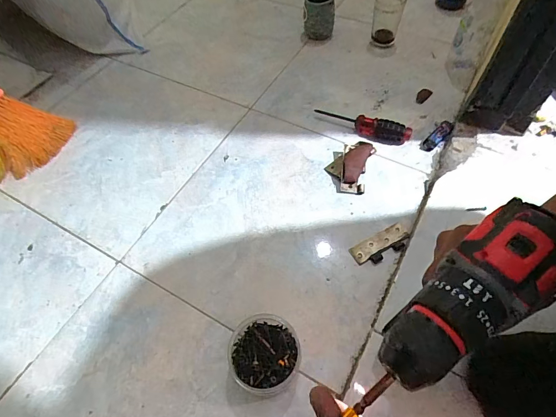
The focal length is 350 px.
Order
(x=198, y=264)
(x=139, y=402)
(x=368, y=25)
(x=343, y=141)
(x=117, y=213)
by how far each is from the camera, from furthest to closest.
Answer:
(x=368, y=25)
(x=343, y=141)
(x=117, y=213)
(x=198, y=264)
(x=139, y=402)

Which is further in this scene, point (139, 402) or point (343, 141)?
point (343, 141)

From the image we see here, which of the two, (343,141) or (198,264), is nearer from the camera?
(198,264)

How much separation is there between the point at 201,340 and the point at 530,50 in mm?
641

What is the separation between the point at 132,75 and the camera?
0.84 m

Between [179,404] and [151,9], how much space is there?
955mm

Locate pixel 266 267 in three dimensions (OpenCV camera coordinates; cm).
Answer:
(-1.7, 9.1, 54.4)

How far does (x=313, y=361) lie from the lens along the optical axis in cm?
46.9

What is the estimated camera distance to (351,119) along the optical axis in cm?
69.9

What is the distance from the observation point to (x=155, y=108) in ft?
2.52

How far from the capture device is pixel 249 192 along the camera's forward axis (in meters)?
0.62

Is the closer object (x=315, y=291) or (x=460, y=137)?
(x=315, y=291)

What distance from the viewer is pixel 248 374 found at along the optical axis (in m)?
0.44

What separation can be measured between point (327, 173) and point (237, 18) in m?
0.61

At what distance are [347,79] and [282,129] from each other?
21.7 cm

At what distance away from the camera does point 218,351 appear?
47.9 cm

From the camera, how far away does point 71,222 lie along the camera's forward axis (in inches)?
24.13

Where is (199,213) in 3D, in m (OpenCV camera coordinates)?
(-0.137, 0.008, 0.607)

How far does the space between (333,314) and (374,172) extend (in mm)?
274

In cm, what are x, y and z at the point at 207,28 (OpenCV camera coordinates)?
(-18.9, -48.4, 93.6)

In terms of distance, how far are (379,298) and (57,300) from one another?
0.49m

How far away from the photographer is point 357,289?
1.709 ft

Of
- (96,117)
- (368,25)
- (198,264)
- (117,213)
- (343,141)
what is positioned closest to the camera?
(198,264)
